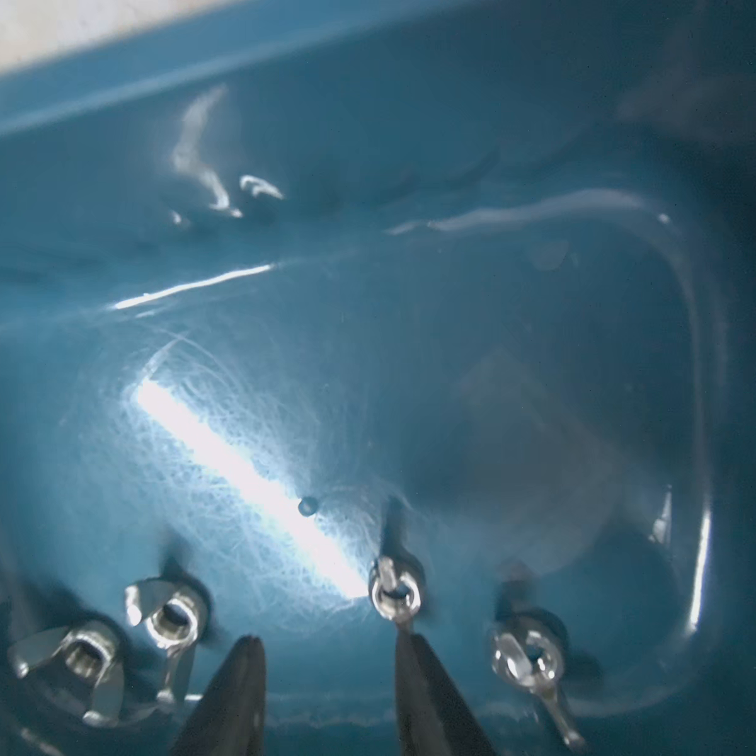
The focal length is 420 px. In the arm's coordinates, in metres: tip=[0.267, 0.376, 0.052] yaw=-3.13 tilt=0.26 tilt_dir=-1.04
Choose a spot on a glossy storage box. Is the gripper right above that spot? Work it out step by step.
Glossy storage box: at (286, 290)
Going straight down, the gripper lands at: (364, 544)
Error right in the image ≈ -0.021 m
Error up in the image ≈ 0.070 m
Image right, in the arm's axes = (cos(yaw), sin(yaw)) = (cos(-3.13), sin(-3.13)) = (-1.000, -0.012)
Image up, in the arm's axes = (-sin(yaw), cos(yaw)) = (0.012, -1.000)
Move = error right × image right + error up × image up = -0.021 × (-1.000, -0.012) + 0.070 × (0.012, -1.000) = (0.022, -0.070) m
Goal = tip + move = (0.267, 0.376) + (0.022, -0.070) = (0.289, 0.306) m
Length of the move = √(0.022² + (-0.070)²) = 0.073 m
Lined up (within 0.02 m)? 0.073 ≥ 0.02, so no
